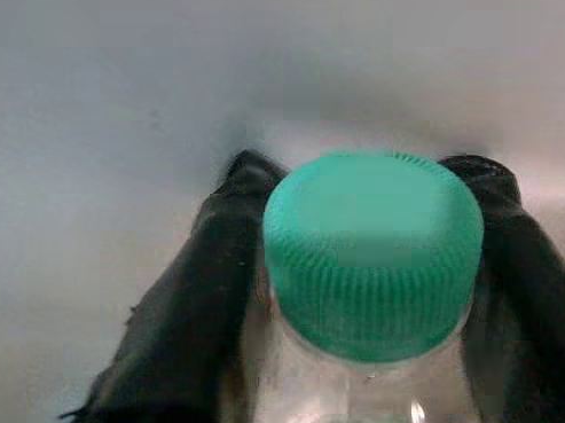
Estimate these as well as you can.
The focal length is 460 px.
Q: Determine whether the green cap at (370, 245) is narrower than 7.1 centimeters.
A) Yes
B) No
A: A)
